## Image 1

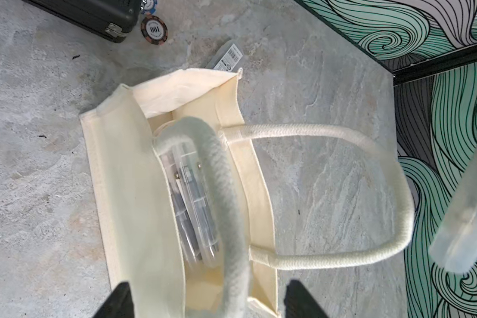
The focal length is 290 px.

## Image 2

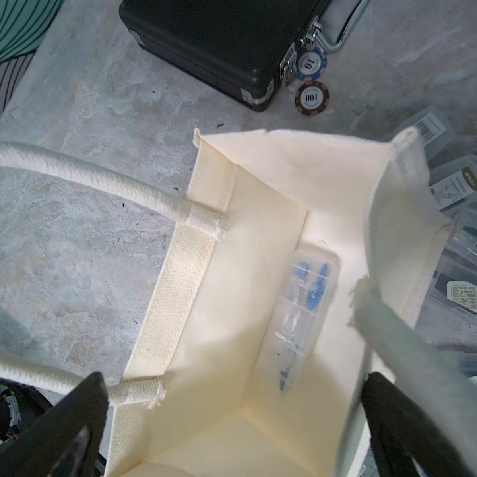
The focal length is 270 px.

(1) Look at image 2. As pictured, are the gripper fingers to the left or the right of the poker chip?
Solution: left
